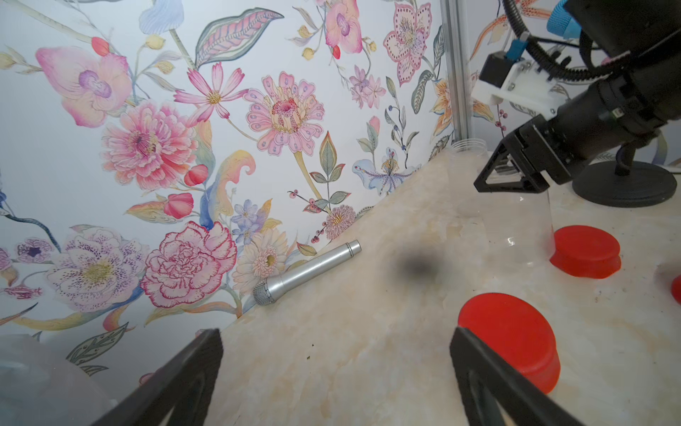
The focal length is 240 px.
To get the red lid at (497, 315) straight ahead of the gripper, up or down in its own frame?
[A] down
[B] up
[A] down
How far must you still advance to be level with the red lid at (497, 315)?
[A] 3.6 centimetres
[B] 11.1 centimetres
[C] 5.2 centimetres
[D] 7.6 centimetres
[D] 7.6 centimetres
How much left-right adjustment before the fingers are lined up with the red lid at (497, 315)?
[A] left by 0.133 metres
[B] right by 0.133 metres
[B] right by 0.133 metres
